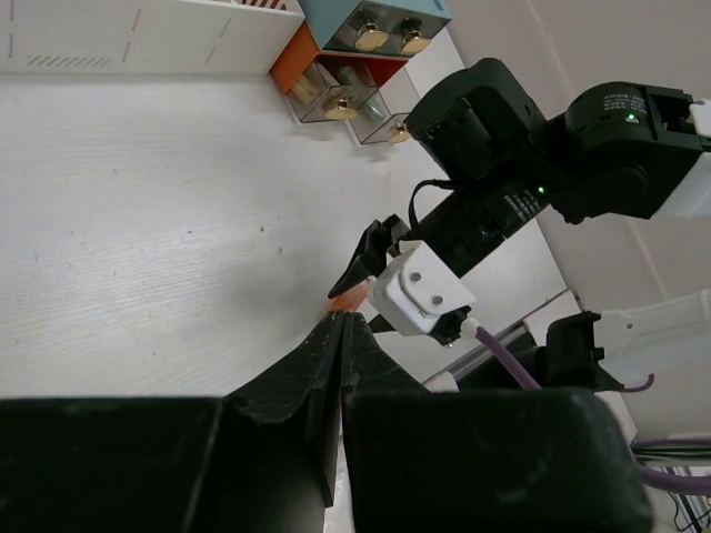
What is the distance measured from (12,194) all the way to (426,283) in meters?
0.289

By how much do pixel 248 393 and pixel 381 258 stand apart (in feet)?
0.876

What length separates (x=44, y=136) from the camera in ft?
1.062

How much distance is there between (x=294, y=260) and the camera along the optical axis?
1.411 feet

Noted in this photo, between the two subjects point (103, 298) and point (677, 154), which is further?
point (103, 298)

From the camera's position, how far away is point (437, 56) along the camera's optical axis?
30.53 inches

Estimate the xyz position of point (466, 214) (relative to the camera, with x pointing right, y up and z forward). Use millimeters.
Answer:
(76, 41, 307)

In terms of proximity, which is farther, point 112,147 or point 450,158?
point 112,147

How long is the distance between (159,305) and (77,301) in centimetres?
5.5

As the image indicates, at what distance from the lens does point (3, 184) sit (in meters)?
0.297

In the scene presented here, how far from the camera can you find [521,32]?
758mm

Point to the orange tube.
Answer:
[347,295]

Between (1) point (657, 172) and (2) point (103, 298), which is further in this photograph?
(2) point (103, 298)

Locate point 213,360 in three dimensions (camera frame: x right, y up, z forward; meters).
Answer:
(-0.116, -0.070, 0.348)

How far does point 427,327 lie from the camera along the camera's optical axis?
0.256 metres

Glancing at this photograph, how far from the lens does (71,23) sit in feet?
1.015

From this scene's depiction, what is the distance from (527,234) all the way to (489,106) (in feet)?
1.759

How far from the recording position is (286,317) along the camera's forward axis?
15.85 inches
